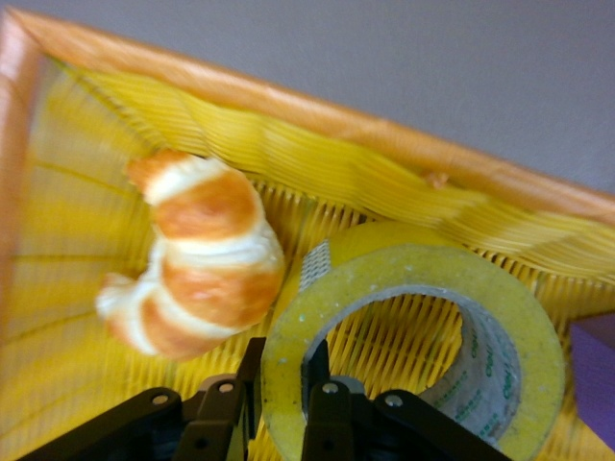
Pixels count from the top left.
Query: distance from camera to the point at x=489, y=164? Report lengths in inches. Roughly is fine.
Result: About 5in
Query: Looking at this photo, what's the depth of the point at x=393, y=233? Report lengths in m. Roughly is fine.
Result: About 0.14m
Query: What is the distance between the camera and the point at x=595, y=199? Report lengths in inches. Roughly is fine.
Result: About 5in
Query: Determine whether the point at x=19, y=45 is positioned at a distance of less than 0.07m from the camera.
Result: Nope
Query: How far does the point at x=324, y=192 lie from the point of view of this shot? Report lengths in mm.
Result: About 184mm
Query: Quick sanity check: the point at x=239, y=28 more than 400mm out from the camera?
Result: Nope
